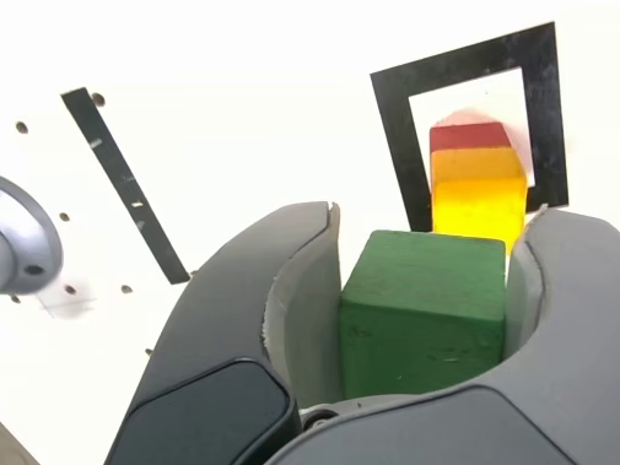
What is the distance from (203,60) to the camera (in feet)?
0.939

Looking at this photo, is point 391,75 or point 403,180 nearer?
point 391,75

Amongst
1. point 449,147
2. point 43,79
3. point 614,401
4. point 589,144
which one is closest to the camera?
point 614,401

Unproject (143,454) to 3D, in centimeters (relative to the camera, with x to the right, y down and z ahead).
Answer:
(-2.2, 3.0, 6.4)

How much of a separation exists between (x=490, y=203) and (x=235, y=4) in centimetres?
17.5

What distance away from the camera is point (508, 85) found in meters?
0.258

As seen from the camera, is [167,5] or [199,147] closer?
[167,5]

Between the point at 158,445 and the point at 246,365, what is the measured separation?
1.6 cm

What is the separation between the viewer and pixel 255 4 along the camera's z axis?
0.870 feet

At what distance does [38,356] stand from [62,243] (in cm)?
14.4

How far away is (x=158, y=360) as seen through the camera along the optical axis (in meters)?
0.078

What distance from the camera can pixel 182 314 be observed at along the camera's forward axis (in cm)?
8.6

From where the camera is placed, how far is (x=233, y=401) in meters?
0.068

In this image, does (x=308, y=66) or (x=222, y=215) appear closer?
(x=308, y=66)

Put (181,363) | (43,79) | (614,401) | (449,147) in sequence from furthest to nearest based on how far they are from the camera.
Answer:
1. (43,79)
2. (449,147)
3. (181,363)
4. (614,401)

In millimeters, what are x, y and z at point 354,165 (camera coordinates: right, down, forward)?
(28, -42, 299)

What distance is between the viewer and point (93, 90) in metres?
0.309

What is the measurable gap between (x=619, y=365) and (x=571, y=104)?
0.238 m

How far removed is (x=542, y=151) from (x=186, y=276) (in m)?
0.262

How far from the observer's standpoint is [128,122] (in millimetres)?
315

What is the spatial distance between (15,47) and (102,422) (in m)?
0.357

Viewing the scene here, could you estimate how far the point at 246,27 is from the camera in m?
0.272

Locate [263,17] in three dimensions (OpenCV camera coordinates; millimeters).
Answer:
(-25, -117, 268)
